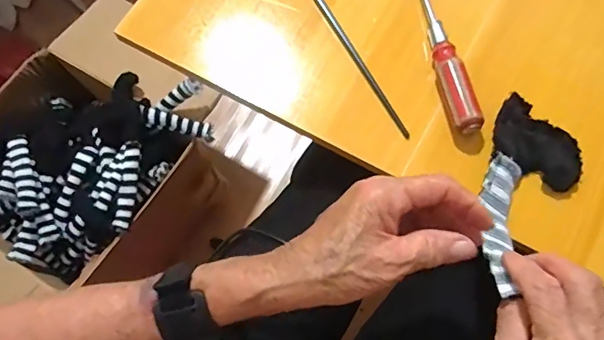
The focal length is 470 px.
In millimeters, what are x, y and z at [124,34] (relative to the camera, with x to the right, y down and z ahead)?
(-165, -126, 455)

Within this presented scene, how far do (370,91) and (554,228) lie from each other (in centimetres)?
19.1

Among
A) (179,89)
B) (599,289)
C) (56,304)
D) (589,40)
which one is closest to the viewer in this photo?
(599,289)

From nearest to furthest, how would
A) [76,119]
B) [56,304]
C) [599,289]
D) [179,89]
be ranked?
[599,289] → [56,304] → [179,89] → [76,119]

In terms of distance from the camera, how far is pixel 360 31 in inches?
17.76

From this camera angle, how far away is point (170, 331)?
0.295 metres

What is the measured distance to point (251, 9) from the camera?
458mm

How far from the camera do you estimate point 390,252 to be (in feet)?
0.909

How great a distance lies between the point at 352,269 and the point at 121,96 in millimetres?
544

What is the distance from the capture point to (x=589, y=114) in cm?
40.6

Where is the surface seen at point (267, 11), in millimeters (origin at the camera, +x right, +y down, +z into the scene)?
(-32, -149, 457)

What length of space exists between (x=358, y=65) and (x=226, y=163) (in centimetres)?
44.4

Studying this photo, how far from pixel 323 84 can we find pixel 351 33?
0.197 ft

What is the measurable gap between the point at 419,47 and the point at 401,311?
250 mm

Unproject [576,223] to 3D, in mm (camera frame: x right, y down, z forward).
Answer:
(223, 43, 375)

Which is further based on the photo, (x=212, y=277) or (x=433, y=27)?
(x=433, y=27)

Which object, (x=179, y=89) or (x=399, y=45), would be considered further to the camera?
(x=179, y=89)

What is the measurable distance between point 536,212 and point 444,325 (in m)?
0.122

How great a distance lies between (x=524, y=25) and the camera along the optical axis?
440 millimetres

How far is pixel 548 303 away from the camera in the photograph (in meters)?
0.265

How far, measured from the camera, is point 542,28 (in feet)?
1.435

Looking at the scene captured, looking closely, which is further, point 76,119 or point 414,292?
point 76,119

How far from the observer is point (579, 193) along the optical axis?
384 millimetres
